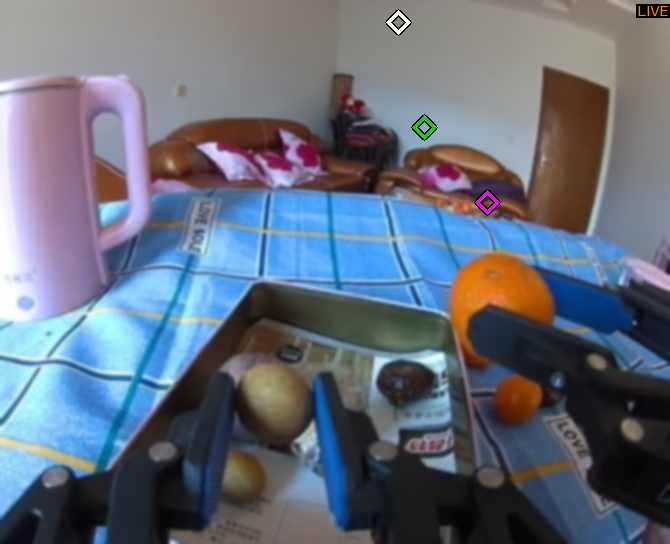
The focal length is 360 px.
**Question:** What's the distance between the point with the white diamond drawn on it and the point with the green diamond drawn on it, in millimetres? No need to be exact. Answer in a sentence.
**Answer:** The Euclidean distance from the point with the white diamond drawn on it to the point with the green diamond drawn on it measures 1429 mm.

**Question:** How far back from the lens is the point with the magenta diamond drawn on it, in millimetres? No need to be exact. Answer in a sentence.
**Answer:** The camera is separated from the point with the magenta diamond drawn on it by 3098 mm.

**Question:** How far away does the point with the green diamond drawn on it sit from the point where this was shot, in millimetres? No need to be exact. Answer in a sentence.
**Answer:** The point with the green diamond drawn on it sits 4013 mm from the camera.

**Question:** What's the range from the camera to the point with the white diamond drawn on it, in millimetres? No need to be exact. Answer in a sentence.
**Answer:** The distance from the camera to the point with the white diamond drawn on it comes out to 3667 mm.

